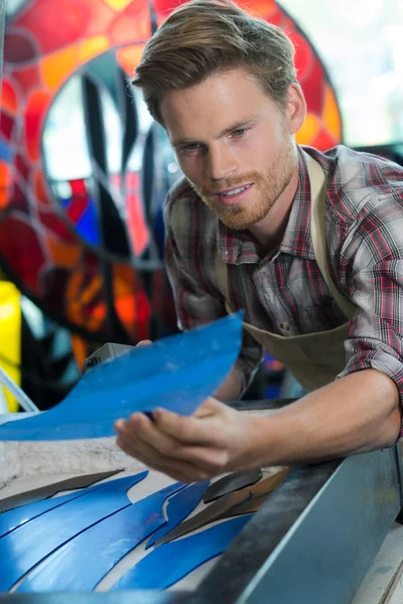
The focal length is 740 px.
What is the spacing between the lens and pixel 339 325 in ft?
3.83

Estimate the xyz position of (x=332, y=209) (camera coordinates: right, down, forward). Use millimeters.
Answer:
(183, -128, 1024)

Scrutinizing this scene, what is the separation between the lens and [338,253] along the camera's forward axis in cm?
102

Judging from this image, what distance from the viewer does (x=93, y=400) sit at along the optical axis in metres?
0.56

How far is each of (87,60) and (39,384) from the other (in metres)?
1.20

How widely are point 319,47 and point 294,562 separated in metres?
2.20

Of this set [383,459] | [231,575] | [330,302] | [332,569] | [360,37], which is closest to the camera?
[231,575]

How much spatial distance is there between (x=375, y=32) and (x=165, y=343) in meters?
2.17

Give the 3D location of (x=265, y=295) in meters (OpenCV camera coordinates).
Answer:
(0.10, -0.01, 1.18)

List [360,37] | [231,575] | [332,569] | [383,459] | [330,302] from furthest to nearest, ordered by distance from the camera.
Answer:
[360,37] → [330,302] → [383,459] → [332,569] → [231,575]

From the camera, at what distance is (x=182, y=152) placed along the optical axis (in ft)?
3.49

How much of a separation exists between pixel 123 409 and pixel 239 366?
75cm

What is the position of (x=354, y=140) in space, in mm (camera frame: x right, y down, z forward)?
(515, -546, 2484)

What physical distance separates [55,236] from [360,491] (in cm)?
215

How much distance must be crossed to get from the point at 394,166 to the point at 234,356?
2.18ft

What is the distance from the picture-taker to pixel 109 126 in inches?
104

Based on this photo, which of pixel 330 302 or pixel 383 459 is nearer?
pixel 383 459

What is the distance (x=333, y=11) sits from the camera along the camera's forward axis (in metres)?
2.44

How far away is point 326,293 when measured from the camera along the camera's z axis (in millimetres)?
1111

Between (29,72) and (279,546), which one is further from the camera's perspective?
(29,72)

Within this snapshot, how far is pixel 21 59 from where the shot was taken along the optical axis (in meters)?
2.70

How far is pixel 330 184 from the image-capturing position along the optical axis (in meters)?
1.07

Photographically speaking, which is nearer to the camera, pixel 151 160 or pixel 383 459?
pixel 383 459
